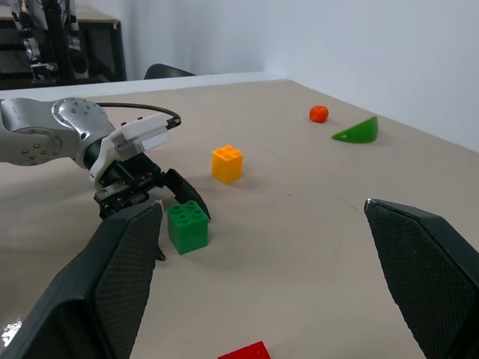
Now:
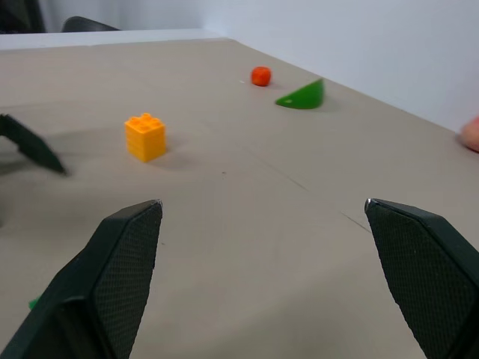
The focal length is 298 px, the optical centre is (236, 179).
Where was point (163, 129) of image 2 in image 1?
[241, 157]
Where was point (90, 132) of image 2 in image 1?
[182, 159]
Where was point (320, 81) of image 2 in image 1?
[374, 118]
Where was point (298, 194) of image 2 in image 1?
[353, 215]
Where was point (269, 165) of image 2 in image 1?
[328, 191]
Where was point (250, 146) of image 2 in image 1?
[311, 175]
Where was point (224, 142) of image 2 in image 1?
[288, 170]
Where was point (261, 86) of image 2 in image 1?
[319, 122]
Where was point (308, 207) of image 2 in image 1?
[363, 226]
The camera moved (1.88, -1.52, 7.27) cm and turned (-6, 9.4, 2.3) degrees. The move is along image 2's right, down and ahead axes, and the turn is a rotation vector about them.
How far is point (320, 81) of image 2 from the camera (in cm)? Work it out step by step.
Same point in image 1: (374, 118)
Lens distortion: small
Corrected for the turn = (374, 118) rotated by (6, -9.4, -2.3) degrees = (318, 85)
Parallax in y = 85 - 81 = 4 px, too small to triangulate
Depth ~ 53.5 cm
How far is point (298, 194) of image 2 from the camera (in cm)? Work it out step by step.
Same point in image 1: (353, 215)
Lens distortion: small
Corrected for the turn = (353, 215) rotated by (6, -9.4, -2.3) degrees = (300, 179)
Parallax in y = 179 - 194 = -15 px
Pixels from centre = 179 - 179 = 0 px
Depth = (focal length * move down - pixels from centre * move ahead) / parallax = (298 * (-1.52) - 0 * 7.27) / (-15) = (-452.96 - 0) / (-15) = -452.96 / (-15) = 30.2 cm
